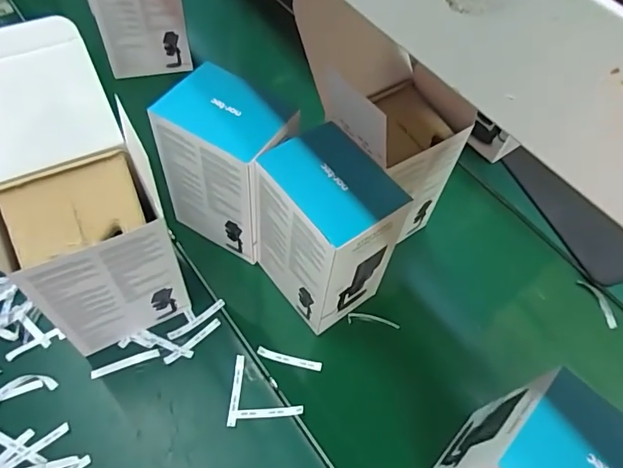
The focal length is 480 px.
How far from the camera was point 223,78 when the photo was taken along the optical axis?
0.610m

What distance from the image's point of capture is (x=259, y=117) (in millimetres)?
588

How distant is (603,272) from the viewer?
0.769 meters

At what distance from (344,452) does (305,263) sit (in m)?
0.284

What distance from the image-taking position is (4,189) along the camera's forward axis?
1.627ft

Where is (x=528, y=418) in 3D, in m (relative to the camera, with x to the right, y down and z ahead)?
(0.186, 0.159, 0.415)

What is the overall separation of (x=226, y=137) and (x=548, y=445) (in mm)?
448

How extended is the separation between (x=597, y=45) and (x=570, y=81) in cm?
1.0

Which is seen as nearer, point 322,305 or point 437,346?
point 322,305

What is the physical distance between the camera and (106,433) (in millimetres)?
588

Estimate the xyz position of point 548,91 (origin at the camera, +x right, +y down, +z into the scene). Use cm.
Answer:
(5.6, -3.4, 11.4)

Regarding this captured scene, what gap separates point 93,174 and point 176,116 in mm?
119

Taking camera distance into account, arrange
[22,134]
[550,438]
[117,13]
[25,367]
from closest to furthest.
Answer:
[550,438]
[22,134]
[25,367]
[117,13]

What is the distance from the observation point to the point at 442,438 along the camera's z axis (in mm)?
636

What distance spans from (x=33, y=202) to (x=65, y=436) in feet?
0.941

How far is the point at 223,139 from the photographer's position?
565 mm

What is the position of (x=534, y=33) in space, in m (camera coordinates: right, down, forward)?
(0.051, -0.046, 0.110)

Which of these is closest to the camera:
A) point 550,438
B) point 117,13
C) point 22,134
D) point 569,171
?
point 569,171

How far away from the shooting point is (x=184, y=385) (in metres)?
0.626

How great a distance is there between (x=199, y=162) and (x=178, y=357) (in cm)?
25.9

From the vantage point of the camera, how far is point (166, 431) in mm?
594

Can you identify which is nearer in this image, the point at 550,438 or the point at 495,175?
the point at 550,438

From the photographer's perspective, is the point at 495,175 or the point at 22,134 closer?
the point at 22,134
